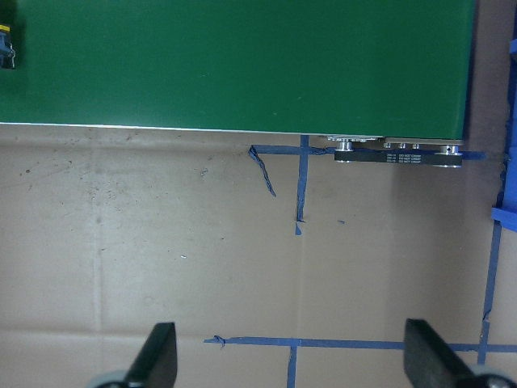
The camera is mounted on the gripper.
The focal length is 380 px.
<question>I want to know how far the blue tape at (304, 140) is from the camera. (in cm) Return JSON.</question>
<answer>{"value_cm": 44.2}</answer>
